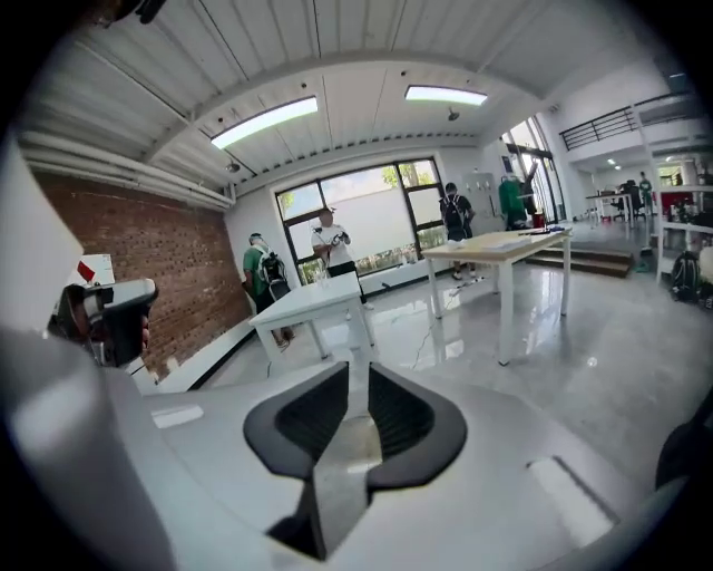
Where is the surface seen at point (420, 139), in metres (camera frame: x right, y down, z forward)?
(1.124, -2.771, 2.663)

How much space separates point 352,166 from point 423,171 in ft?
5.077

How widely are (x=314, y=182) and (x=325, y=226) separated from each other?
149.5 centimetres

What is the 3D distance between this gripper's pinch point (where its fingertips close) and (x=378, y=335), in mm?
1763

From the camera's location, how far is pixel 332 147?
8.242ft

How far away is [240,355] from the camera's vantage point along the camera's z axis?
6.313 ft

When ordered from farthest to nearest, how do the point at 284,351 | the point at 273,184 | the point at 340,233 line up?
the point at 273,184 > the point at 340,233 > the point at 284,351

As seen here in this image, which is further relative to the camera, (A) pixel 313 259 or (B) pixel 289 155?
(A) pixel 313 259

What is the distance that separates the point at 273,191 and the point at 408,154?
2.714 meters

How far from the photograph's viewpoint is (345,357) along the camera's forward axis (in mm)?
1527

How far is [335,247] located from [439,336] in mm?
1659

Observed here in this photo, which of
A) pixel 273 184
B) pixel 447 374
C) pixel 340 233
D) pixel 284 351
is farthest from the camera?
pixel 273 184

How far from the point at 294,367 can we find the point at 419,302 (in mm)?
1768

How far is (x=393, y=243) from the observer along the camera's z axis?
3.367 metres

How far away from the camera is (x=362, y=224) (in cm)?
325.3

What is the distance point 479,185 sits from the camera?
2572 millimetres

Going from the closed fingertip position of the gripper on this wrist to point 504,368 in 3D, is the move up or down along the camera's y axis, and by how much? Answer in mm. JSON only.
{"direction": "down", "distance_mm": 516}

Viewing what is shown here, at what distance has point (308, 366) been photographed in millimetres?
1507

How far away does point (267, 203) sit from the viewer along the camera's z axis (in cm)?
271.0

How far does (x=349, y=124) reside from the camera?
200.0cm

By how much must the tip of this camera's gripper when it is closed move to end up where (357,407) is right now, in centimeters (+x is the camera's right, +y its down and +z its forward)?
(-3.4, 76.1, 82.0)

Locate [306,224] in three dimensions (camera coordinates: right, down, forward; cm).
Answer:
(-110.7, -108.9, 311.4)

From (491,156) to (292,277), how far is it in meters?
5.254

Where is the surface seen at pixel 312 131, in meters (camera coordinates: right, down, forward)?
(-0.748, -2.190, 1.935)

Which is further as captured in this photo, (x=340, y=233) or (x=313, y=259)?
(x=313, y=259)

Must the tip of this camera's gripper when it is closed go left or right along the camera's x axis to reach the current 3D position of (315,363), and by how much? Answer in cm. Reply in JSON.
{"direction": "left", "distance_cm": 46.4}

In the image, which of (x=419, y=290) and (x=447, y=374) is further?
(x=419, y=290)
